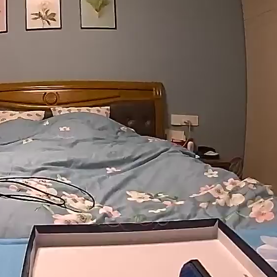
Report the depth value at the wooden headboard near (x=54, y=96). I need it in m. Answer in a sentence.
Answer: In this image, the depth of the wooden headboard near (x=54, y=96) is roughly 2.34 m.
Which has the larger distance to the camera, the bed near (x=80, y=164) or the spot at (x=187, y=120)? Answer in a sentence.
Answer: Of the bed near (x=80, y=164) and the spot at (x=187, y=120), the one sitting further away is the spot at (x=187, y=120).
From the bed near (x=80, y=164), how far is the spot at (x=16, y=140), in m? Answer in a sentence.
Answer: The distance of the bed near (x=80, y=164) from the spot at (x=16, y=140) is about 0.79 m.
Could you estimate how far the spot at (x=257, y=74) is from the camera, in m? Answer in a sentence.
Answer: The spot at (x=257, y=74) has a depth from the camera of 2.59 m.
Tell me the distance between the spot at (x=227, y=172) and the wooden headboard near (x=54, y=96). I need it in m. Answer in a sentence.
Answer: In the real scene, the spot at (x=227, y=172) and the wooden headboard near (x=54, y=96) are separated by 1.57 m, point to point.
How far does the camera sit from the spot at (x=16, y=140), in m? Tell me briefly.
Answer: The spot at (x=16, y=140) is at a depth of 1.86 m.
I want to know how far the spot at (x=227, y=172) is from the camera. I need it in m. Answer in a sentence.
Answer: The camera sees the spot at (x=227, y=172) at a depth of 1.26 m.
